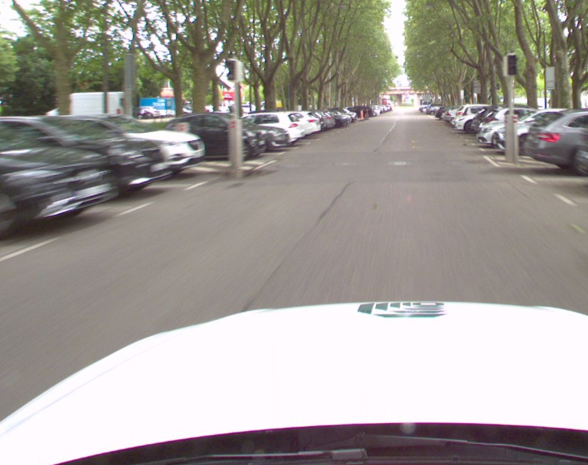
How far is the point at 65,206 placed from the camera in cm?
784

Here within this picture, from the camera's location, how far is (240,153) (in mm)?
15128

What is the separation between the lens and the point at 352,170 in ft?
42.2

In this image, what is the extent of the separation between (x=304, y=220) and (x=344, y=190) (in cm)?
249

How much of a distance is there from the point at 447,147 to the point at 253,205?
39.1 ft

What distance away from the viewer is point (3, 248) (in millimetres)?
7211

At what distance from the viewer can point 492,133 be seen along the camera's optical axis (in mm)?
17631

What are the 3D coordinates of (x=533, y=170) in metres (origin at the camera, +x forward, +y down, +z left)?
(11.45, -1.27, -5.50)

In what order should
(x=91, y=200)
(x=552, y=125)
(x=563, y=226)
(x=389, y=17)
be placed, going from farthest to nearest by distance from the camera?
(x=389, y=17) > (x=552, y=125) > (x=91, y=200) > (x=563, y=226)

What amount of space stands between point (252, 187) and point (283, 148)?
10432mm

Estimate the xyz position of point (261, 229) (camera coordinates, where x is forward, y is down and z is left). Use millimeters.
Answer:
(7017, -59, 348)

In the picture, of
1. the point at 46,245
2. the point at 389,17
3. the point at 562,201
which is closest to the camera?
the point at 46,245

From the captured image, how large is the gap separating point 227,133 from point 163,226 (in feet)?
31.7

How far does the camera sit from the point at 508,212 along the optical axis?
23.7ft

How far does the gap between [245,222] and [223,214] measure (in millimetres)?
791

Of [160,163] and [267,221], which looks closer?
[267,221]

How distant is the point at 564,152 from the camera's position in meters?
10.6

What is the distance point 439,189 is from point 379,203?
1.58 m

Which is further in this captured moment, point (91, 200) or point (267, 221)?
point (91, 200)

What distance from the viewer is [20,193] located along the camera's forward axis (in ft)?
24.5

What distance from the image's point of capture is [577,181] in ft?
31.9

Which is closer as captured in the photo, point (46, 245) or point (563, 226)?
point (563, 226)

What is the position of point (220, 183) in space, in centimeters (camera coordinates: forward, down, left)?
(1191, -106, 148)
